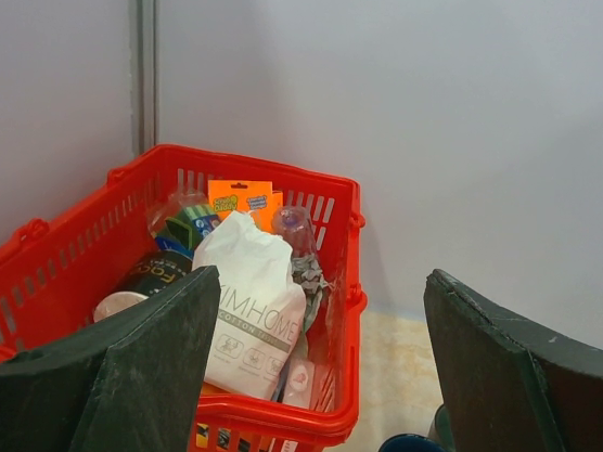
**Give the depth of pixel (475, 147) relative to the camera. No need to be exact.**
0.62 m

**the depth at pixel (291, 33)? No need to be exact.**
0.59 m

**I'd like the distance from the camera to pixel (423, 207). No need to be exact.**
0.68 m

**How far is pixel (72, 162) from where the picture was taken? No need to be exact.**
0.53 m

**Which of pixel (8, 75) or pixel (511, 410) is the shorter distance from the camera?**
pixel (511, 410)

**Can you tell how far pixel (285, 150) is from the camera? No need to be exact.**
0.67 m

